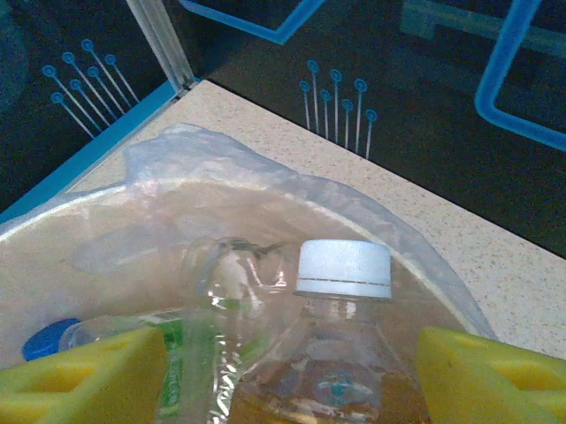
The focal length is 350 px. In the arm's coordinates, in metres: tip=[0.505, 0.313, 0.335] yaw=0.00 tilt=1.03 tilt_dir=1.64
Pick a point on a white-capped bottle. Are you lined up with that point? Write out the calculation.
White-capped bottle: at (340, 353)
Where the gripper would land, going straight down: (299, 361)
Offset right in the picture ≈ 0.014 m
Offset up in the picture ≈ 0.001 m
Picture right, in the arm's axes = (cos(yaw), sin(yaw)) = (cos(0.00), sin(0.00)) = (1.000, 0.000)
Picture up, in the arm's axes = (-sin(yaw), cos(yaw)) = (0.000, 1.000)
Move = offset right · picture right + offset up · picture up = 0.014 · (1.000, 0.000) + 0.001 · (0.000, 1.000) = (0.014, 0.001) m
Target = tip + move = (0.505, 0.313) + (0.014, 0.001) = (0.519, 0.314) m
Distance to move = √(0.014² + 0.001²) = 0.014 m
Lined up (within 0.02 m)? 0.014 < 0.02, so yes
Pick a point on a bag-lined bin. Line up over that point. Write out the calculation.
Bag-lined bin: at (177, 177)
Where the gripper would land, going straight down: (299, 361)
Offset right in the picture ≈ -0.051 m
Offset up in the picture ≈ 0.076 m
Picture right, in the arm's axes = (cos(yaw), sin(yaw)) = (cos(0.00), sin(0.00)) = (1.000, 0.000)
Picture up, in the arm's axes = (-sin(yaw), cos(yaw)) = (0.000, 1.000)
Move = offset right · picture right + offset up · picture up = -0.051 · (1.000, 0.000) + 0.076 · (0.000, 1.000) = (-0.051, 0.076) m
Target = tip + move = (0.505, 0.313) + (-0.051, 0.076) = (0.454, 0.389) m
Distance to move = √((-0.051)² + 0.076²) = 0.092 m
Lined up to begin with (within 0.02 m)? 0.092 ≥ 0.02, so no
